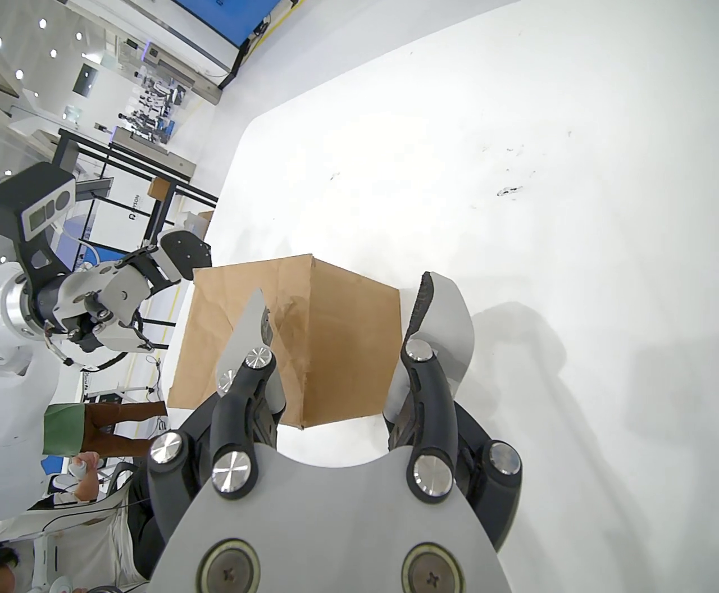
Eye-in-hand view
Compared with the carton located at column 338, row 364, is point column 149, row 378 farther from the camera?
yep
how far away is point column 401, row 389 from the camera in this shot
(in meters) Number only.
0.083
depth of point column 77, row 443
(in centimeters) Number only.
153.6
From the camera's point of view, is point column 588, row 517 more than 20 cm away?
nope
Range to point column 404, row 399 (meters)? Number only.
0.082
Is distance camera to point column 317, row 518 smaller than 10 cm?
yep
